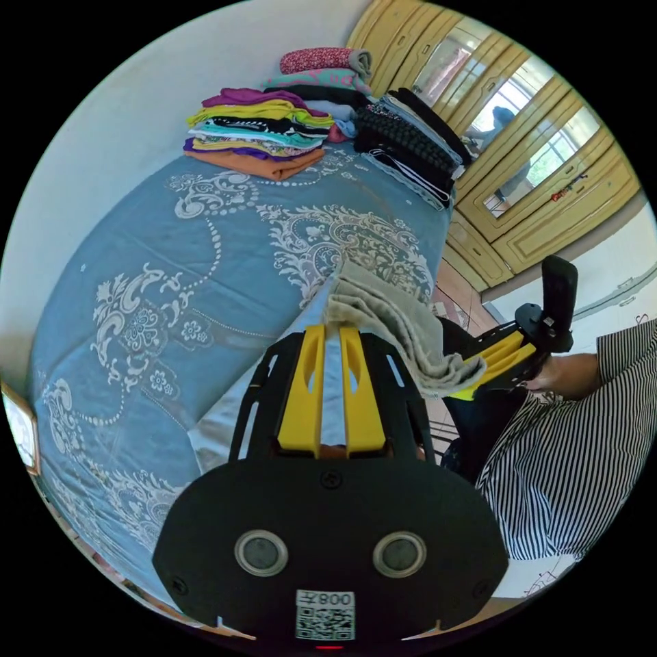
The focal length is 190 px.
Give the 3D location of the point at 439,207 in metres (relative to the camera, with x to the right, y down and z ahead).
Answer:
(0.553, -0.651, 0.771)

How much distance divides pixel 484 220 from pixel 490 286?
842 mm

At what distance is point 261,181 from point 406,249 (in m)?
0.598

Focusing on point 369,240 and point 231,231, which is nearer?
point 231,231

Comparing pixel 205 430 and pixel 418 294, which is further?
pixel 418 294

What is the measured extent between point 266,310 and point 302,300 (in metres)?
0.094

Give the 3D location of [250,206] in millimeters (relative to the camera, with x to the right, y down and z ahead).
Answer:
(-264, -411, 509)

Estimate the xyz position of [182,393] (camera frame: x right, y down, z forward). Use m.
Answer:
(-0.342, 0.137, 0.346)

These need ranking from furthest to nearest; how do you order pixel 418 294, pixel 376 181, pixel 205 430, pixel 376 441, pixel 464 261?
pixel 464 261
pixel 376 181
pixel 418 294
pixel 205 430
pixel 376 441

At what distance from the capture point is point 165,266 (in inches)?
15.61

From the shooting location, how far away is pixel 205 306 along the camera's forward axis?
0.407 metres

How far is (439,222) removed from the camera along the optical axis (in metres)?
0.756

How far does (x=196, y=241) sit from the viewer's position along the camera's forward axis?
17.20 inches

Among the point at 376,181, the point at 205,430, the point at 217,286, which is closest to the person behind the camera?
the point at 205,430

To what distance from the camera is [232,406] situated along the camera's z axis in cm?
34.9

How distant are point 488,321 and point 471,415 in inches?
81.46

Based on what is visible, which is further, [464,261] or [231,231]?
[464,261]

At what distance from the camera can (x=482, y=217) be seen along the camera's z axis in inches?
46.16

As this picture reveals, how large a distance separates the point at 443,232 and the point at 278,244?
75.4 cm

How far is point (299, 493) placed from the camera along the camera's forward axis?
0.044 meters

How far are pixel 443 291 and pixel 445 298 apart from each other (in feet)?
0.236

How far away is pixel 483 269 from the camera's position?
1598 millimetres

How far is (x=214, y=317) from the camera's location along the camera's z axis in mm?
408
